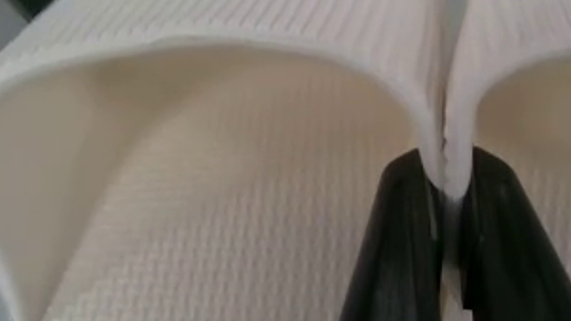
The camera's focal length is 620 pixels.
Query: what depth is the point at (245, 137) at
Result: 22.1 cm.
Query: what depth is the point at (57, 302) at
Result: 21.2 cm.
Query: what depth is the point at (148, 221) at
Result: 21.8 cm.
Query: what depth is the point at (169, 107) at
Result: 22.9 cm.
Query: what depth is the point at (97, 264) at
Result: 21.5 cm.
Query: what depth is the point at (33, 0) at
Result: 63.0 cm.
